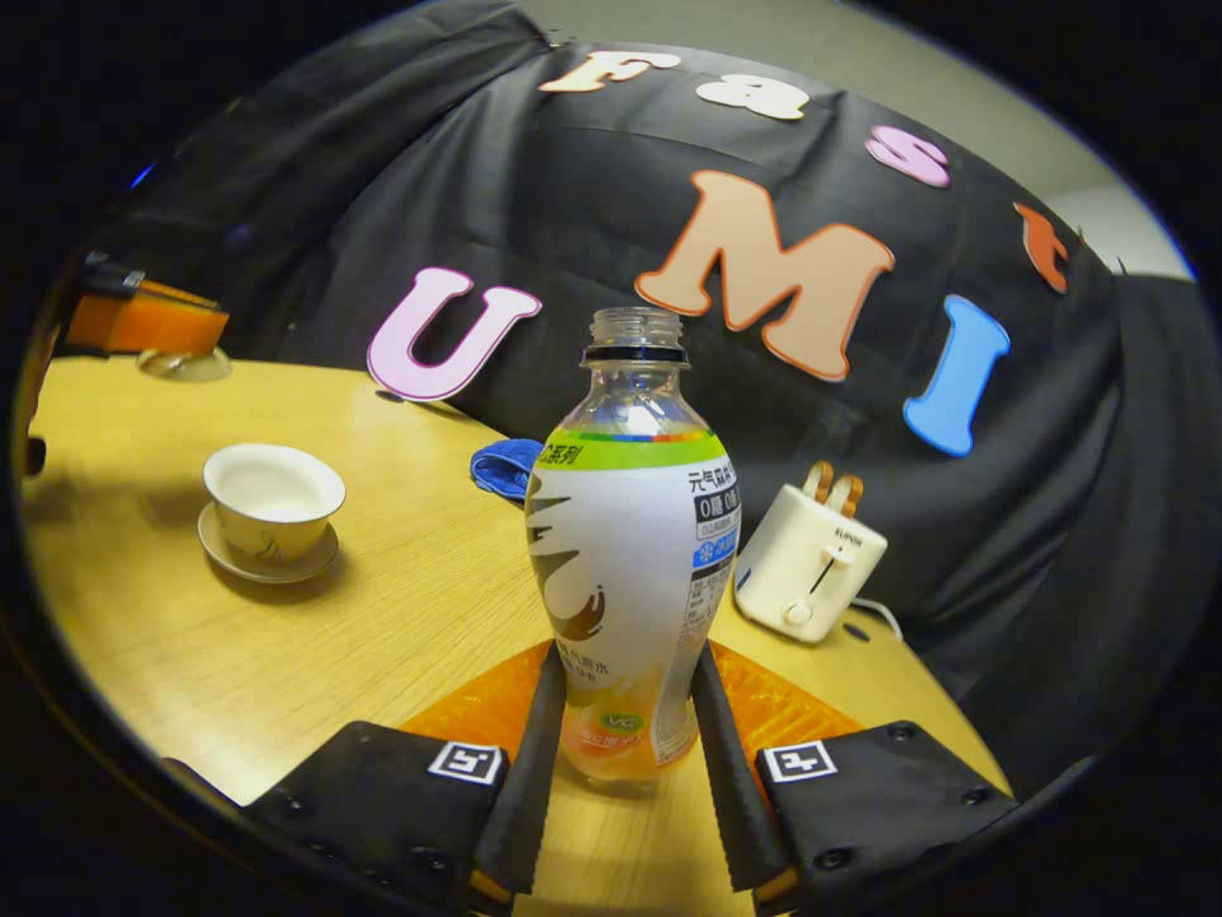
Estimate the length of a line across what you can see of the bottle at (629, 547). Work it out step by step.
Physical span ~ 5.6 cm
Edge pixels: (532, 561), (737, 532)
Span in the image = sqrt((737 - 532)**2 + (561 - 532)**2) = 207 px
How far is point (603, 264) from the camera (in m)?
0.634
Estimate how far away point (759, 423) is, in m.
0.654
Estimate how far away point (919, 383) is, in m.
0.574
